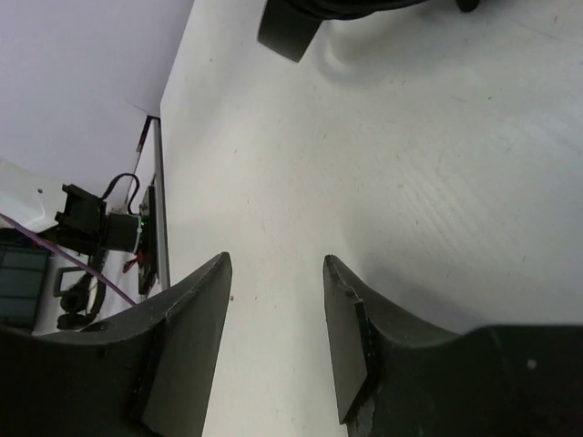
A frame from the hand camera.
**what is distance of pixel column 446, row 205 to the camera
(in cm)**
14

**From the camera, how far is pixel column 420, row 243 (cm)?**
14

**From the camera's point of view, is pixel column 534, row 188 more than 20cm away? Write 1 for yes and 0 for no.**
0

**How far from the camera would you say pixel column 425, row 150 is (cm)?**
15

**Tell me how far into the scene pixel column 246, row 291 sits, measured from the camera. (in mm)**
264

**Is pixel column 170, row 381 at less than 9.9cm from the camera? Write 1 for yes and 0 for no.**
1

